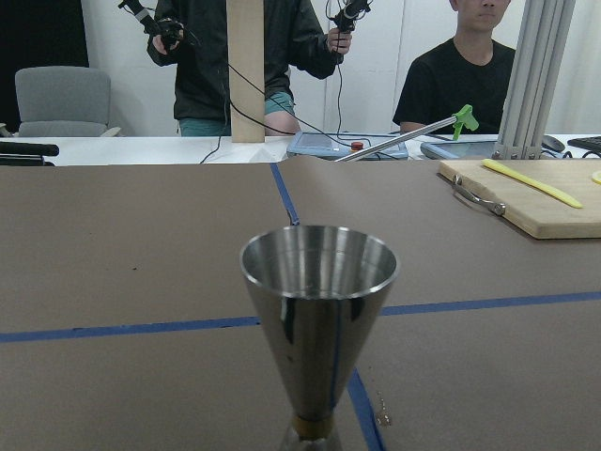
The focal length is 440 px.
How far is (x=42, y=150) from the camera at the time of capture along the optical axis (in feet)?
2.900

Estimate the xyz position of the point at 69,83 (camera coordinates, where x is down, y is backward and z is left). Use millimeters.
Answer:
(-673, -2022, 1072)

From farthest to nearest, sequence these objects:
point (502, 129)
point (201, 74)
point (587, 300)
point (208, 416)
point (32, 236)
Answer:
point (201, 74), point (502, 129), point (32, 236), point (587, 300), point (208, 416)

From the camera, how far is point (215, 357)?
26.2cm

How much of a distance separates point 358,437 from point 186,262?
21.4 cm

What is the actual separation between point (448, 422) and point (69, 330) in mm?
235

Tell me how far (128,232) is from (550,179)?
1.679 ft

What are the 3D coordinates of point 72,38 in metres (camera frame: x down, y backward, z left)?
(-0.907, -2.076, 1.089)

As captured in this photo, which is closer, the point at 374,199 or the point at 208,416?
the point at 208,416

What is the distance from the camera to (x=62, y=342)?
10.69 inches

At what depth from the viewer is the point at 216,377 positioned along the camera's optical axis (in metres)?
0.248

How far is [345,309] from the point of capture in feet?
0.376

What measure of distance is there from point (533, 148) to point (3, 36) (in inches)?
91.24

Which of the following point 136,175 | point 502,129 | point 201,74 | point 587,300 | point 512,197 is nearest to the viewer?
point 587,300

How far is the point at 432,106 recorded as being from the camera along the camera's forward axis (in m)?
1.508

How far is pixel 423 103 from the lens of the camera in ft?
4.940

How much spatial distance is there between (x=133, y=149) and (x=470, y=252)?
98.4 centimetres

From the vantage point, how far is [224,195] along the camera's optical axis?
0.525 metres

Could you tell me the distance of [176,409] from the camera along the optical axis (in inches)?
8.88

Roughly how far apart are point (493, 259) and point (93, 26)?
7.767 ft

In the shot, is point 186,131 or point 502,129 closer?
point 502,129

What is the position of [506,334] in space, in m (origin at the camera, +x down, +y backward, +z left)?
(0.071, -0.289, -0.136)

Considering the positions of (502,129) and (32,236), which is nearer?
(32,236)
